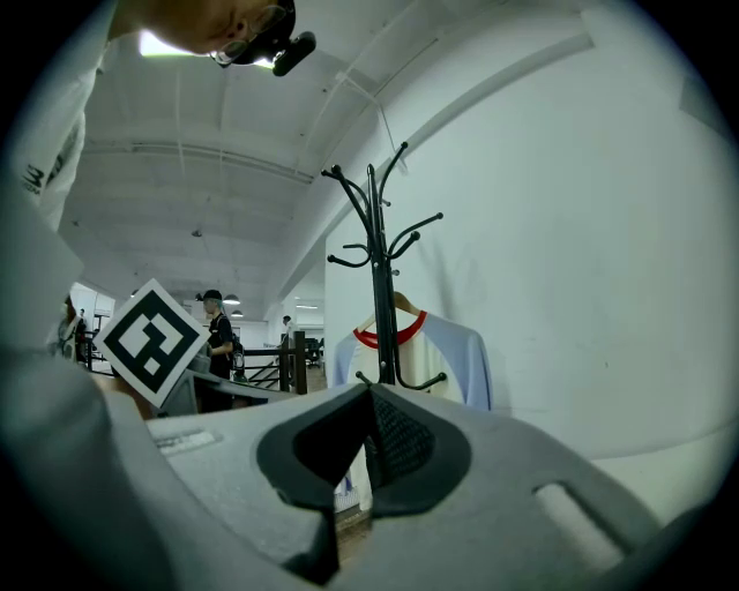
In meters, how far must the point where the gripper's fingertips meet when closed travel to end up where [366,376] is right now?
0.43

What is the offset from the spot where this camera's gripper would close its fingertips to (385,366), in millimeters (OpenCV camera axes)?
(41, 115, 282)

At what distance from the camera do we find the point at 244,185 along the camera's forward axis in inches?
91.50

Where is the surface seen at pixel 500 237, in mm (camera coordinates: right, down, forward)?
(427, -189, 479)

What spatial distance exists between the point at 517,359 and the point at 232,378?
2.31 m

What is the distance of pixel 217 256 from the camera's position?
3.90 meters

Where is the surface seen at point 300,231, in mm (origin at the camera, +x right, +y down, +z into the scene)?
(-1090, -992, 2538)

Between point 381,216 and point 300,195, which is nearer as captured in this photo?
point 381,216

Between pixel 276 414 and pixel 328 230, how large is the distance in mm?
1740

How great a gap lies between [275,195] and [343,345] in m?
3.36

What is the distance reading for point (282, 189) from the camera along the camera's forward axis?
2606mm

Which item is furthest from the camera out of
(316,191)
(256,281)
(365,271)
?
(256,281)

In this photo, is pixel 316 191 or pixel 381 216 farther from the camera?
pixel 316 191

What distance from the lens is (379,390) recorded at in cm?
9.9

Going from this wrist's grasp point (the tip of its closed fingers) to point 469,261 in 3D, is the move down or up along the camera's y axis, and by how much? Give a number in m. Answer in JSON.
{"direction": "up", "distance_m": 0.171}

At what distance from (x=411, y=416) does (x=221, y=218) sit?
458.8cm

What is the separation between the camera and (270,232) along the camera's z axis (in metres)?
3.65

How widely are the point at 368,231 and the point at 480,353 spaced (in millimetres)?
420

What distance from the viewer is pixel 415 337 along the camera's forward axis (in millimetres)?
446

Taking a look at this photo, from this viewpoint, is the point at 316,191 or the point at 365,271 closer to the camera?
the point at 365,271

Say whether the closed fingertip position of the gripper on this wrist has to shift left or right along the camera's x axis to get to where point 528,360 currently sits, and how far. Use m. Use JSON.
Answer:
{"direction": "right", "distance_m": 0.456}

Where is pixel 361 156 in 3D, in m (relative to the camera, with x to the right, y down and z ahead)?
(-0.072, -1.202, 1.281)

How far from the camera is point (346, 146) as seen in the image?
1558 millimetres

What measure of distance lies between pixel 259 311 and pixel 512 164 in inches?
268.55

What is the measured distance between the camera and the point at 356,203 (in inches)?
15.55

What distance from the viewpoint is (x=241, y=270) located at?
4.62 m

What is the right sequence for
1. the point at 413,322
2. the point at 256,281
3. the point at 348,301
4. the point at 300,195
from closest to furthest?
1. the point at 413,322
2. the point at 348,301
3. the point at 300,195
4. the point at 256,281
